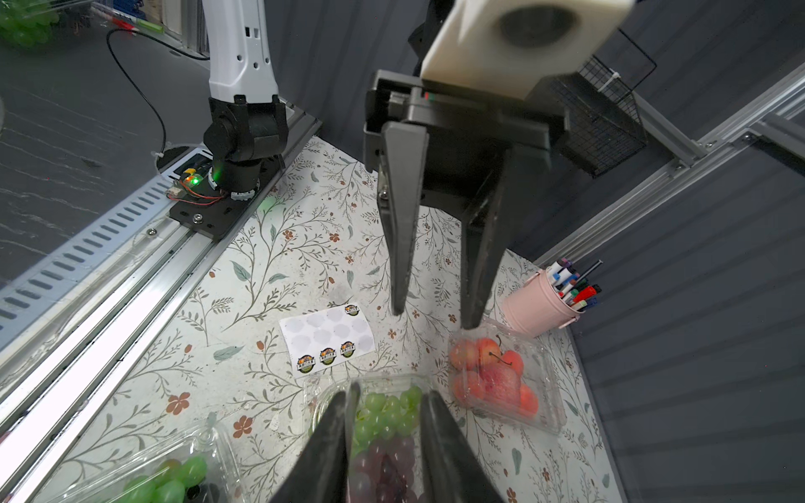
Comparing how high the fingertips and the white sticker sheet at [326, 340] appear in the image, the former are lower.
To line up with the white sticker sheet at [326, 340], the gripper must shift left.
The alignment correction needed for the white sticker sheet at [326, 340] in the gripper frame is 85 mm to the left and 176 mm down.
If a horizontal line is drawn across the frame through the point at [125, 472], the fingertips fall above it.
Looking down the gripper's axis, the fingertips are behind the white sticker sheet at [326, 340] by 214 mm.
